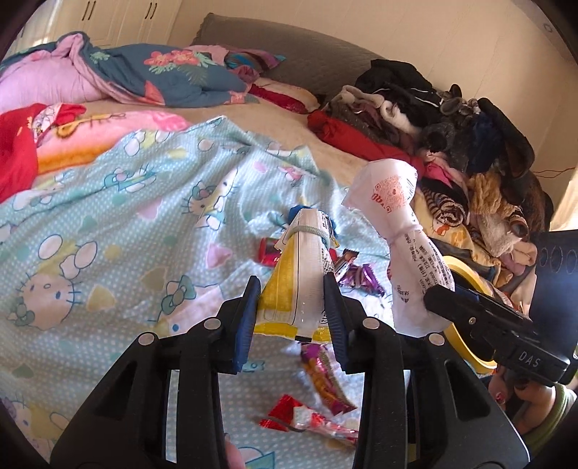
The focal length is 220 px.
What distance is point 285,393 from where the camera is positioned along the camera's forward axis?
147 mm

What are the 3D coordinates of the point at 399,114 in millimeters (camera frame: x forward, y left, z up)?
(823, -503, 526)

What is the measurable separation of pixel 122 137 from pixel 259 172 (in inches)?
10.04

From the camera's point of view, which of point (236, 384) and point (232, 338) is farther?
point (236, 384)

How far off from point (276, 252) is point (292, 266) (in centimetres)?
12.3

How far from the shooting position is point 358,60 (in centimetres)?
112.9

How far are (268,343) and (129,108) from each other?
761 millimetres

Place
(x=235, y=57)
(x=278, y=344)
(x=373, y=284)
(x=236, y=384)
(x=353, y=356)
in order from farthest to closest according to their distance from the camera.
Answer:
(x=235, y=57), (x=373, y=284), (x=278, y=344), (x=236, y=384), (x=353, y=356)

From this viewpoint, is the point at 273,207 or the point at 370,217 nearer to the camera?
the point at 370,217

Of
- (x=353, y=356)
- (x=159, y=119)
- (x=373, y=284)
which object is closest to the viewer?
(x=353, y=356)

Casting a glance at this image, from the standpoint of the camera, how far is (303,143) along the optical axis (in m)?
0.688

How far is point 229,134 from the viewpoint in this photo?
0.441 metres

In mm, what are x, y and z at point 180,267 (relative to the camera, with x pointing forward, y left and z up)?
(189, 102, -36)

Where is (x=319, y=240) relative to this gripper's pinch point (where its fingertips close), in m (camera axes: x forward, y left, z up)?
(0.005, -0.019, 0.028)

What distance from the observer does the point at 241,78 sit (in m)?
0.967

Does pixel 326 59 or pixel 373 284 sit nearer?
pixel 373 284

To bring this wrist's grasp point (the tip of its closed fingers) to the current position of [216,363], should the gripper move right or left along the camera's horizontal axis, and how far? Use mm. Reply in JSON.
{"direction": "left", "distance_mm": 24}

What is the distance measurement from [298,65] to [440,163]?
1.152 meters

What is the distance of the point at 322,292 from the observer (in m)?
0.114

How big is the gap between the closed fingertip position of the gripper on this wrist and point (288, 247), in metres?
0.024

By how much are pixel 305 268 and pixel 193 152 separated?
30.7cm

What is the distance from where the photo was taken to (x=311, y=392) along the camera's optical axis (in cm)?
15.2

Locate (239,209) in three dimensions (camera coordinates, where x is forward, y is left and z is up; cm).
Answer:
(28.4, 6.4, 2.6)

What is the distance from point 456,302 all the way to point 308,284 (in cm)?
9.9

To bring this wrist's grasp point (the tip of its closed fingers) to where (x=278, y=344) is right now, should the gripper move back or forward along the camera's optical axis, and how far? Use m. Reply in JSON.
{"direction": "forward", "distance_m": 0.047}

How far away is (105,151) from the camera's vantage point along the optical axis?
243 mm

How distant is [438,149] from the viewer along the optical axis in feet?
2.522
